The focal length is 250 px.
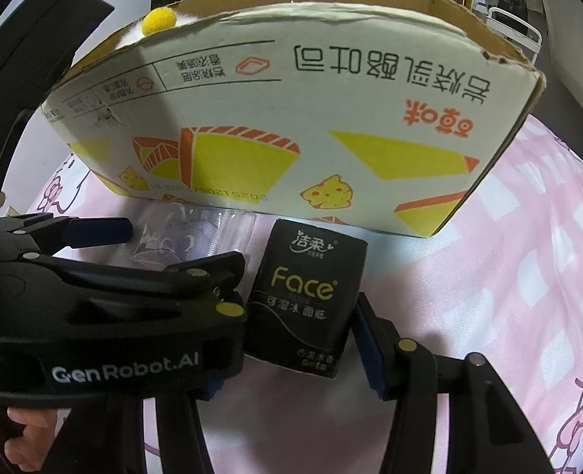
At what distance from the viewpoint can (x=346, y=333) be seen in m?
0.096

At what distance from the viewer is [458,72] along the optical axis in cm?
4.3

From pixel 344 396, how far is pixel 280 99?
4.86 inches

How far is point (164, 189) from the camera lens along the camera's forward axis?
0.139 meters

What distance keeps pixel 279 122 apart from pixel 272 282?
0.064m

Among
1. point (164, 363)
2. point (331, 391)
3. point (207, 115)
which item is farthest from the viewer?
point (331, 391)

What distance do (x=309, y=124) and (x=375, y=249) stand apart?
3.17 inches

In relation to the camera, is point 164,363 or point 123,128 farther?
point 123,128

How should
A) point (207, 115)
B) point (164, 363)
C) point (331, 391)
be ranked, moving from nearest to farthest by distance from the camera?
point (164, 363), point (207, 115), point (331, 391)

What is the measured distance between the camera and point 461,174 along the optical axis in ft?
0.253

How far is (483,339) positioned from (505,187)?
11.9 centimetres

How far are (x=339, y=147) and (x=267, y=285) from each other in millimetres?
63

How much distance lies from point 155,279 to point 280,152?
6.4cm

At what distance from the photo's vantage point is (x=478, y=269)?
0.113 m

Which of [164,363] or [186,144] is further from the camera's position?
[186,144]

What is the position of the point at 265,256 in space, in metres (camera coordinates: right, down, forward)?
(-0.012, 0.009, 0.109)

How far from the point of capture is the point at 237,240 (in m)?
0.140

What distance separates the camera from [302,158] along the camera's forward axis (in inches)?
3.62

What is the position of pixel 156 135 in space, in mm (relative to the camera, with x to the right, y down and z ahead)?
(-61, -45, 92)

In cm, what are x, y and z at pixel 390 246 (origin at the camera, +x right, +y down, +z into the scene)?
(5.5, 0.5, 12.9)

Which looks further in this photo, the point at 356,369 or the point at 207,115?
the point at 356,369

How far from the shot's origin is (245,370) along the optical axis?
106 millimetres

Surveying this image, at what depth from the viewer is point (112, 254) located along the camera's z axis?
145mm
